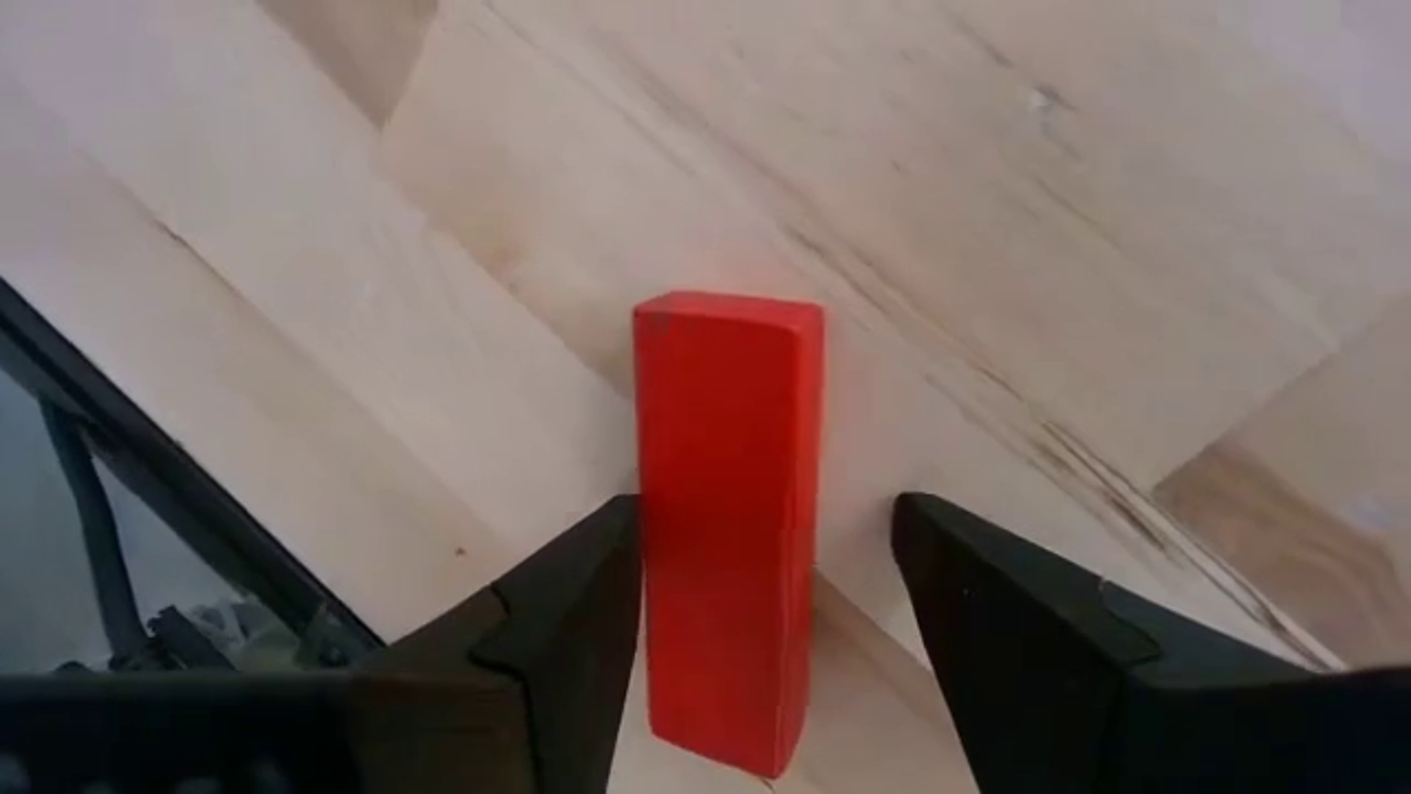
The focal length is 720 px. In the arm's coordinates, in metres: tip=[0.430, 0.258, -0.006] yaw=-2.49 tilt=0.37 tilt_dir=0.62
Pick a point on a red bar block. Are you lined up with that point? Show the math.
Red bar block: pixel (728, 349)
Spot straight below the gripper: (789, 521)
Offset right in the picture ≈ -0.004 m
Offset up in the picture ≈ 0.031 m
Picture right, in the arm's axes = (cos(yaw), sin(yaw)) = (cos(-2.49), sin(-2.49)) = (-0.795, -0.606)
Picture up, in the arm's axes = (-sin(yaw), cos(yaw)) = (0.606, -0.795)
Move = offset right · picture right + offset up · picture up = -0.004 · (-0.795, -0.606) + 0.031 · (0.606, -0.795) = (0.022, -0.022) m
New position = tip + move = (0.430, 0.258) + (0.022, -0.022) = (0.452, 0.236) m
Length of the move = √(0.022² + (-0.022)²) = 0.031 m
Lined up (within 0.02 m)? 0.031 ≥ 0.02, so no
